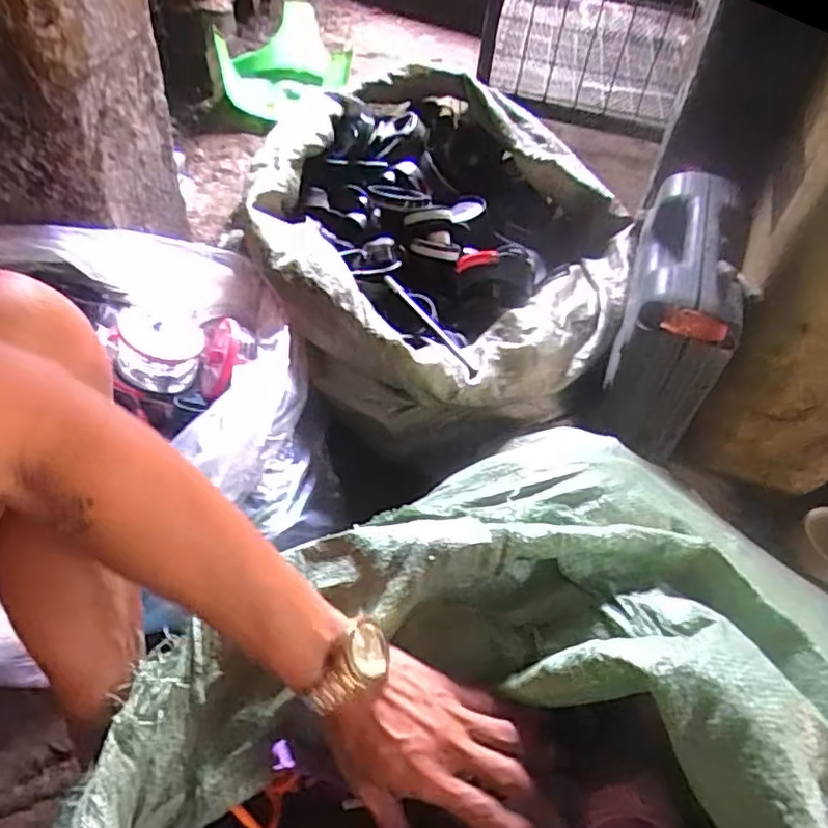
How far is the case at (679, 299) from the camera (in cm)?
85.3
